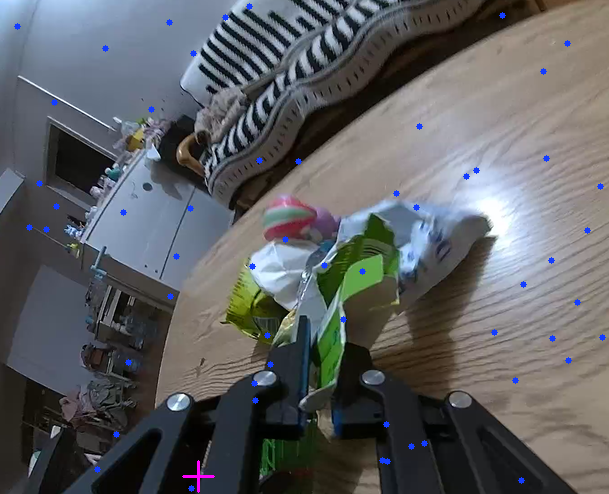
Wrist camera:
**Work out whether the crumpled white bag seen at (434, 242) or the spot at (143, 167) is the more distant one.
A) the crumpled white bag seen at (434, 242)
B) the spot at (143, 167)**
B)

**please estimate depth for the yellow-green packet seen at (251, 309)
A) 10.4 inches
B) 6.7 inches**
A)

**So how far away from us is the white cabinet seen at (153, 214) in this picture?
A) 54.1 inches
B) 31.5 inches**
A)

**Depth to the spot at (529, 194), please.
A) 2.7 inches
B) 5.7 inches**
B)

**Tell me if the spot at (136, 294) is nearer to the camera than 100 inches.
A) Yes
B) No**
A)

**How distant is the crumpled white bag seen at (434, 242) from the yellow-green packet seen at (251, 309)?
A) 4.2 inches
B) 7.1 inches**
B)

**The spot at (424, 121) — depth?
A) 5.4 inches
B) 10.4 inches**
B)

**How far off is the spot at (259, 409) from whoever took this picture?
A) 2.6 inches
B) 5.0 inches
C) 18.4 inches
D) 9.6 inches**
A)

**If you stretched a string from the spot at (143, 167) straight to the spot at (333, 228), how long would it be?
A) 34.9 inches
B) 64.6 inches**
B)

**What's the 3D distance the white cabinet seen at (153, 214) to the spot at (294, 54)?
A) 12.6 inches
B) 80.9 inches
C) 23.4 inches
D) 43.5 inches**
D)

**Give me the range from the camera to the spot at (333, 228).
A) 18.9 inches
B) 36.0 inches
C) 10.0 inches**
C)

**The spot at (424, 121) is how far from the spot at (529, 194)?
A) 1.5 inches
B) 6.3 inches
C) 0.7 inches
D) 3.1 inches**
B)

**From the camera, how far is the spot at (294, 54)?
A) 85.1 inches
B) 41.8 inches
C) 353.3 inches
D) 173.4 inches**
B)

